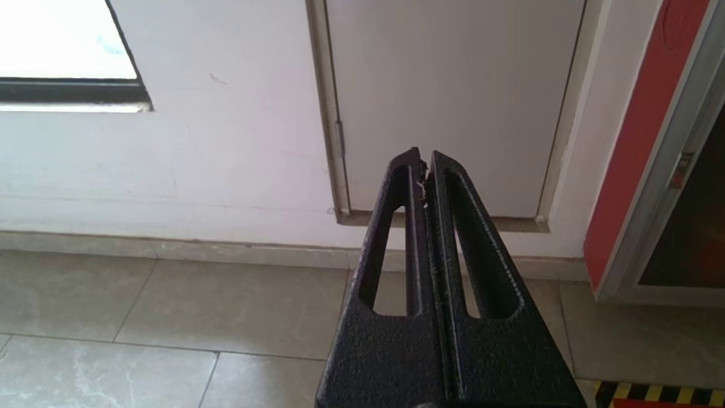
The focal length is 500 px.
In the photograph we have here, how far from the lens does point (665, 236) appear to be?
1001mm

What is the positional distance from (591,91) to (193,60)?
84.3 centimetres

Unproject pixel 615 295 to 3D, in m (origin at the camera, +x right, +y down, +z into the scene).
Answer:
(0.587, 0.213, 1.139)

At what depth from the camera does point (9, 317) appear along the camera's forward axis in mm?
1452

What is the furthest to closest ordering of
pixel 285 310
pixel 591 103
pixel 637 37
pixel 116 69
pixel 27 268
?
pixel 27 268 > pixel 285 310 > pixel 116 69 > pixel 591 103 > pixel 637 37

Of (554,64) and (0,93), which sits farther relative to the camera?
(0,93)

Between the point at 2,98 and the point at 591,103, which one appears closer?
the point at 591,103

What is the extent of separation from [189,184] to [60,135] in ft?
1.107

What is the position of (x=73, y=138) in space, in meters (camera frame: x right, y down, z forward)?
(-0.735, -0.167, 1.284)

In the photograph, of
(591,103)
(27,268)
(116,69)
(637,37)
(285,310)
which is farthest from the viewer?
(27,268)

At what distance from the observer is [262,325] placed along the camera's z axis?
4.460 feet

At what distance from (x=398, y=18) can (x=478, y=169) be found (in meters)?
0.426

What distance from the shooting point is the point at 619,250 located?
104.5 cm

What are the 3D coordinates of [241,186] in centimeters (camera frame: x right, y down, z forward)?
(-31.7, -4.8, 131.8)

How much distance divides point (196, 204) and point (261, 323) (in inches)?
14.57

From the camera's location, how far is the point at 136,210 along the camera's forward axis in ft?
4.712

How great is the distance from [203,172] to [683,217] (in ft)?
3.632

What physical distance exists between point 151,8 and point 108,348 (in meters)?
0.893

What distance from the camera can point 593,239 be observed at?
120.0 centimetres

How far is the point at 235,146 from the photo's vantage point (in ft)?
4.023

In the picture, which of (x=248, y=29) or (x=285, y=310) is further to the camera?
(x=285, y=310)

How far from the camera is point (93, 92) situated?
1.229m

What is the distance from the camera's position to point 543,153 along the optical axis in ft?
3.810
